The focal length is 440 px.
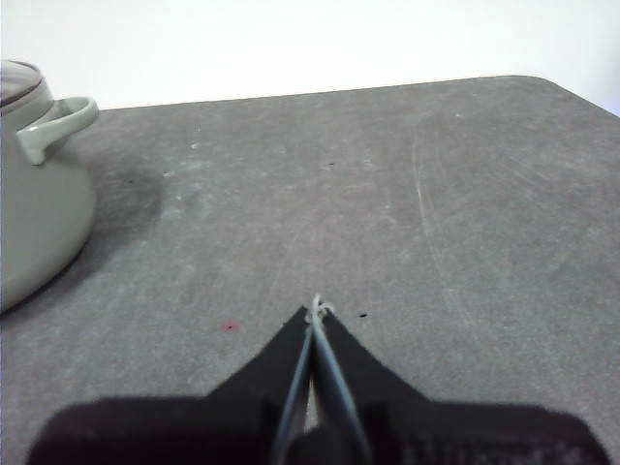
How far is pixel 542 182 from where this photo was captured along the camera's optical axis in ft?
1.405

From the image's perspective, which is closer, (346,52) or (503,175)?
(503,175)

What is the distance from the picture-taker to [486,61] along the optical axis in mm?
712

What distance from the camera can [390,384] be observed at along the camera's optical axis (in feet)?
0.279

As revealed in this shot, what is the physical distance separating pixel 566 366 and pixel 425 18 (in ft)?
1.898

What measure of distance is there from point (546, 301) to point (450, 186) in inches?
6.64

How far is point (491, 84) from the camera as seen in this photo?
70.4 cm

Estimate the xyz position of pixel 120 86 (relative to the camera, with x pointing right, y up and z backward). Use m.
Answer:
(-0.314, 0.230, -0.699)

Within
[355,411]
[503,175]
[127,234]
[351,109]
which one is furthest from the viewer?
[351,109]

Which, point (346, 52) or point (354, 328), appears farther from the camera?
point (346, 52)

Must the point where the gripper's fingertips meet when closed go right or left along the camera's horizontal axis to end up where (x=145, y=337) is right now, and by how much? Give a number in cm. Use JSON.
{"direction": "left", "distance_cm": 11.2}

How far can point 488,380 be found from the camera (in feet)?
0.809

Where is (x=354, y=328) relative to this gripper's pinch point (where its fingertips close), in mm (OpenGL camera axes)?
(24, -38, -150)

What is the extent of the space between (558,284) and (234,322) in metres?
0.226

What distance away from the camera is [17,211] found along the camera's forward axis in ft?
0.939

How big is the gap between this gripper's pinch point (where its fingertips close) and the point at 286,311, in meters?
0.170

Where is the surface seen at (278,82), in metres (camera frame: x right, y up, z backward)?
(-0.064, 0.242, -0.712)

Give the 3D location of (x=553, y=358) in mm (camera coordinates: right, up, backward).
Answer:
(138, -75, -256)

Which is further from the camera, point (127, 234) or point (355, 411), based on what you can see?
point (127, 234)

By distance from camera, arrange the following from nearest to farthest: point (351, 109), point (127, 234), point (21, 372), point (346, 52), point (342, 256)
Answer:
point (21, 372)
point (342, 256)
point (127, 234)
point (351, 109)
point (346, 52)

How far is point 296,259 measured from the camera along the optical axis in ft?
1.147

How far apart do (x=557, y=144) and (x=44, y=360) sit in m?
0.528

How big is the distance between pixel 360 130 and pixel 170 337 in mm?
386

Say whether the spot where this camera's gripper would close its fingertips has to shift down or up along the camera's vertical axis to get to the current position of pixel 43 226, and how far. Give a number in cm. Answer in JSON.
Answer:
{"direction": "up", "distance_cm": 2.9}

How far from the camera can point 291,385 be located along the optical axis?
0.083m

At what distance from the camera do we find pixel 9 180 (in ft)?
0.915

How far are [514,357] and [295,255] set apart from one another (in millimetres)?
173
